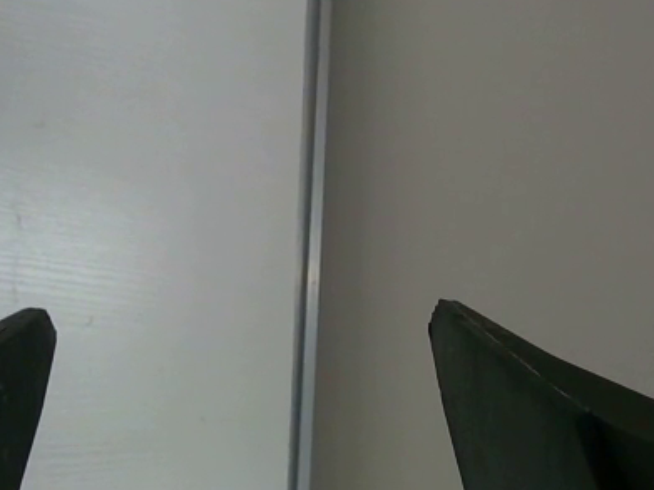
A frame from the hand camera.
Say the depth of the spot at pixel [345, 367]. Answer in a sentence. The camera depth at the spot at pixel [345, 367] is 18.7 inches.
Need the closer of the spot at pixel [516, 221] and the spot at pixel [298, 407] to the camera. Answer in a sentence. Of the two, the spot at pixel [516, 221] and the spot at pixel [298, 407], the one nearest the camera is the spot at pixel [516, 221].
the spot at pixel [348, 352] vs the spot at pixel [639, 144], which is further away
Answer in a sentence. Checking the spot at pixel [348, 352] against the spot at pixel [639, 144], the farther from the camera turns out to be the spot at pixel [348, 352].
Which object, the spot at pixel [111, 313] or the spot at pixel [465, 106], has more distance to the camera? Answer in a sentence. In terms of distance to the camera, between the spot at pixel [111, 313] and the spot at pixel [465, 106] the larger belongs to the spot at pixel [465, 106].
